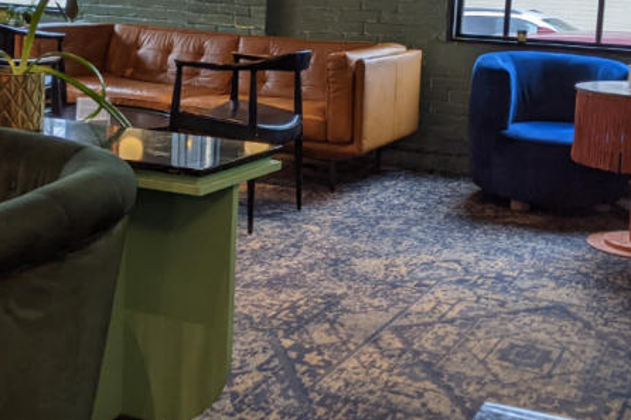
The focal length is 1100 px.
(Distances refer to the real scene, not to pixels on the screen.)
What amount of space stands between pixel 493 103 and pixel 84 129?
3537 mm

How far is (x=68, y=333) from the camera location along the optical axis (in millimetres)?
2103

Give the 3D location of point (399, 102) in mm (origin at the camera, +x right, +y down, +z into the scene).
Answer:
(517, -664, 6800)

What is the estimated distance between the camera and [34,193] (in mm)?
1993

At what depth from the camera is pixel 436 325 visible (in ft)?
13.2

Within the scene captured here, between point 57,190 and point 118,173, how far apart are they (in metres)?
0.22

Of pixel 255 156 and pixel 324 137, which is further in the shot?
pixel 324 137

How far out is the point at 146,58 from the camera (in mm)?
7436

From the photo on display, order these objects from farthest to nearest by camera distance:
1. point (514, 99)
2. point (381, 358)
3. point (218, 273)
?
point (514, 99) > point (381, 358) > point (218, 273)

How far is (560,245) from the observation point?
5.37m

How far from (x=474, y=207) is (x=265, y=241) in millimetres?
1532

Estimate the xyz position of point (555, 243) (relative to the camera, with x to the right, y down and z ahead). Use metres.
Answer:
(1.15, 0.16, 5.39)

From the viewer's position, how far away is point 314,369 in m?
3.50

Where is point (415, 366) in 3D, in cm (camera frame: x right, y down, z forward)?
(32, 50, 358)

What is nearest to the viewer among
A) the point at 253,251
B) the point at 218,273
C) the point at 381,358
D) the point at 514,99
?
the point at 218,273

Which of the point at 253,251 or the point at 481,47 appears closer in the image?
the point at 253,251

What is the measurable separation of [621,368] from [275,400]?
1199mm

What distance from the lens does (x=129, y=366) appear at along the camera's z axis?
2.77m

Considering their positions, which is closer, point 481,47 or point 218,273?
point 218,273

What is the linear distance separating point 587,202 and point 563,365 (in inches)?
95.2

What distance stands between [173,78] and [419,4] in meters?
1.70

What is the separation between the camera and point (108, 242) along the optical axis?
7.12 ft

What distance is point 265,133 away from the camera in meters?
5.39
